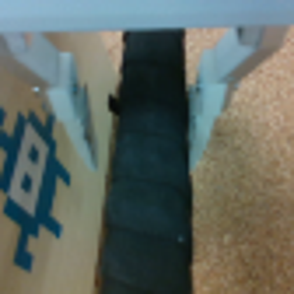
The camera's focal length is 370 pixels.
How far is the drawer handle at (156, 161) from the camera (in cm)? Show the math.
Physical size ≈ 2.5 cm
Endpoints: (113, 161), (187, 161)
Apparent size = 187 − 113 = 74 px
Distance = focal length × physical size / apparent size = 370 × 2.5 / 74 = 12.5 cm
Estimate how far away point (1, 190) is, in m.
0.150
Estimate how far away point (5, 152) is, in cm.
15.5
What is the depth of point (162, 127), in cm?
13.2
